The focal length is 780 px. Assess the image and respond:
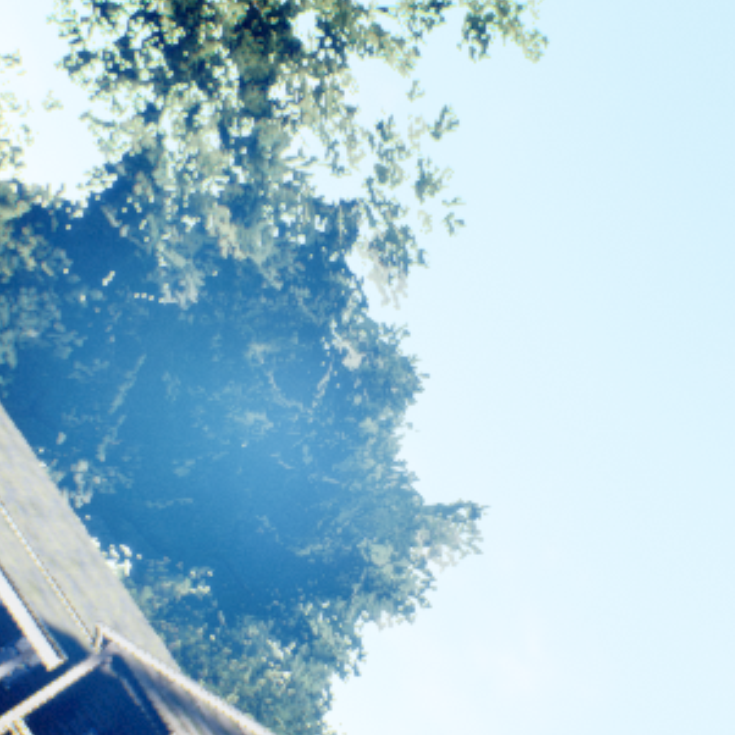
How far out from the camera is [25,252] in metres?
44.2

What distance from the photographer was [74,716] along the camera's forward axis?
762 inches

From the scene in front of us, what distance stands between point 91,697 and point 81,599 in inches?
115

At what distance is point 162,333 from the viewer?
176 feet

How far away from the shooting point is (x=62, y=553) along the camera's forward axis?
2283 cm

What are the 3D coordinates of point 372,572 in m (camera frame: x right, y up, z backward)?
(0.23, -13.29, -48.63)

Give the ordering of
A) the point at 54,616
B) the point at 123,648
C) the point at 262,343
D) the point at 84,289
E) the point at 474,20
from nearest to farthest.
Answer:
1. the point at 123,648
2. the point at 54,616
3. the point at 474,20
4. the point at 84,289
5. the point at 262,343

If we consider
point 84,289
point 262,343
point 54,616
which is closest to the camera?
point 54,616

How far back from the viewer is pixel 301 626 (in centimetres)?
4867

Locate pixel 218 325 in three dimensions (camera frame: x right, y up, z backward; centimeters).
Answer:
(-997, 243, -5241)

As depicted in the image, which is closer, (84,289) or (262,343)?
(84,289)

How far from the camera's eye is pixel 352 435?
170 ft

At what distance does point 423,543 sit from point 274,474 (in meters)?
11.9

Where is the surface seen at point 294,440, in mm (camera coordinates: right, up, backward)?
(-5074, -5225, -52723)

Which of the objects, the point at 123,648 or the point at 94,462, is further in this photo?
the point at 94,462

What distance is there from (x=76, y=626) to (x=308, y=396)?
3360 centimetres

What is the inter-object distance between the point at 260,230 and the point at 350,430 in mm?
14103

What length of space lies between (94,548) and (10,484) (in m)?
5.03

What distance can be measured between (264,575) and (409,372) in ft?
57.2

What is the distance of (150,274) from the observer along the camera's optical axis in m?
47.1

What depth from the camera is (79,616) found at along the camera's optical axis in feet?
66.6

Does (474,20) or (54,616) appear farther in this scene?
(474,20)

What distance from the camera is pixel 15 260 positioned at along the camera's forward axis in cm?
4573
